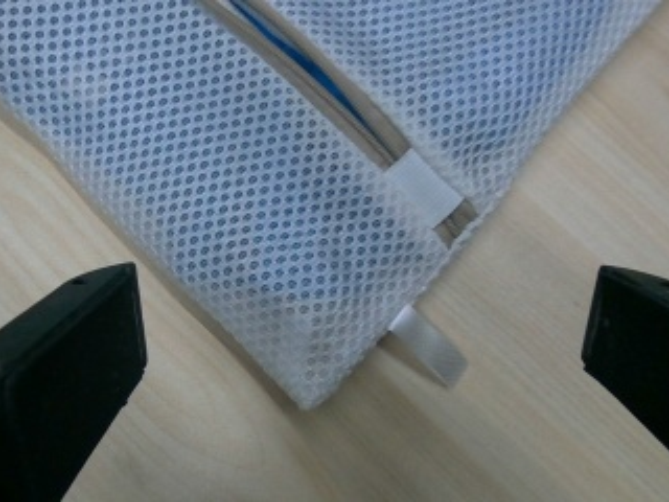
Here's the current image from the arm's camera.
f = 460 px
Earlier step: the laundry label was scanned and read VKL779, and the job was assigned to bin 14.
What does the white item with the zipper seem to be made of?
It seems to be made of white mesh fabric with small holes.
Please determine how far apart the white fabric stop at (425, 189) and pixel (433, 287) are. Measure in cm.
Somewhere around 3.4 centimeters.
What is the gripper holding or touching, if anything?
The gripper doesn't appear to be holding or touching anything.
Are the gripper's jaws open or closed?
Wide open
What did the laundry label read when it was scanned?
The laundry label read VKL779.
